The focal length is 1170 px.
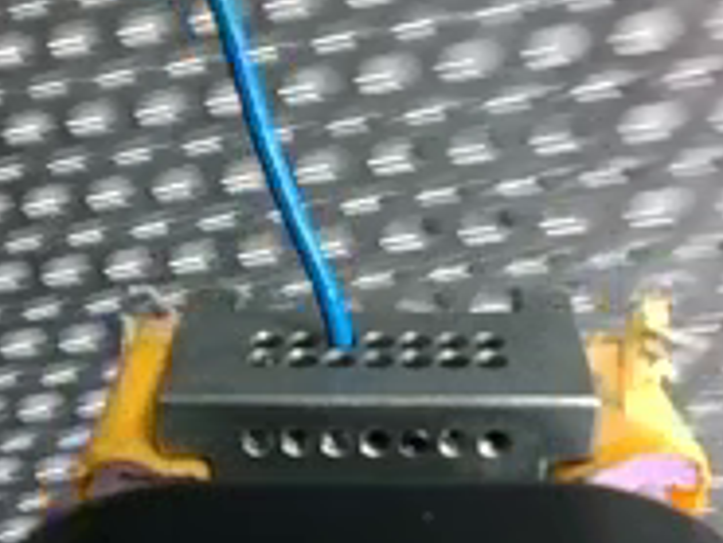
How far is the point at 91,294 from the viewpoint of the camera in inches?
12.85

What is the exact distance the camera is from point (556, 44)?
0.875ft

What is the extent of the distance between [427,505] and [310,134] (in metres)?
0.212

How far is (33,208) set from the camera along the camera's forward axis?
0.321 meters

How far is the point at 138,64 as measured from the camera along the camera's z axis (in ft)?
0.979

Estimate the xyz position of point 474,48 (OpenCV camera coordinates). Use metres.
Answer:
(0.026, -0.052, 0.272)

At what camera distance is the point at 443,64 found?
27.6cm

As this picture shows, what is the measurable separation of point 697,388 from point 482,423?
189 millimetres

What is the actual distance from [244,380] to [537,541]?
4.0 centimetres

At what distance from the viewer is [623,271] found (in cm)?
28.0

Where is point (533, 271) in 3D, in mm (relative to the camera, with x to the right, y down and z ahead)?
(42, 0, 287)

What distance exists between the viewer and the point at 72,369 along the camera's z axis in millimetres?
337

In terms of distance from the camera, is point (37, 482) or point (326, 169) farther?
point (37, 482)

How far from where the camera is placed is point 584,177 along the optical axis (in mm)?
275

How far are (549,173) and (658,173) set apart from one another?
0.025 meters

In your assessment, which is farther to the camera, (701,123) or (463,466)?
(701,123)

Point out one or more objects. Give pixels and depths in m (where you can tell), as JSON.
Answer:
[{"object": "connector", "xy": [369, 357], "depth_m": 0.116}, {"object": "blue cable", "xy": [240, 68]}]

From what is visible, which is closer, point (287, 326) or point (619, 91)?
point (287, 326)
